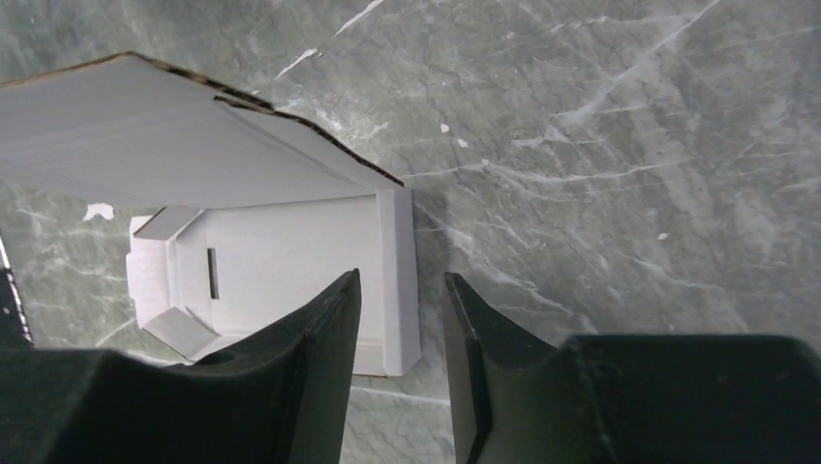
Report the depth value at the paper box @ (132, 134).
About 12cm.

